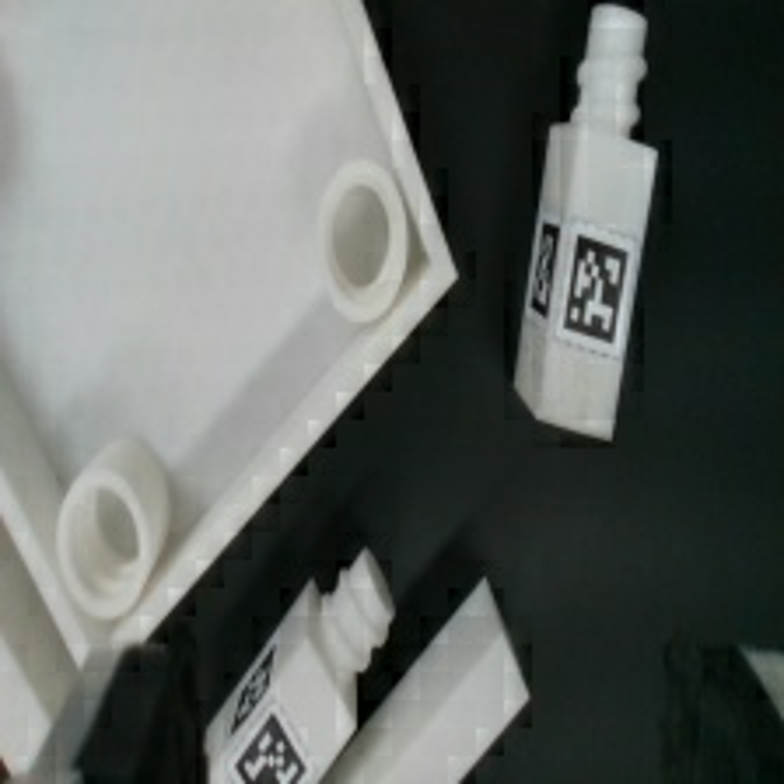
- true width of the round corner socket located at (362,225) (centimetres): 3
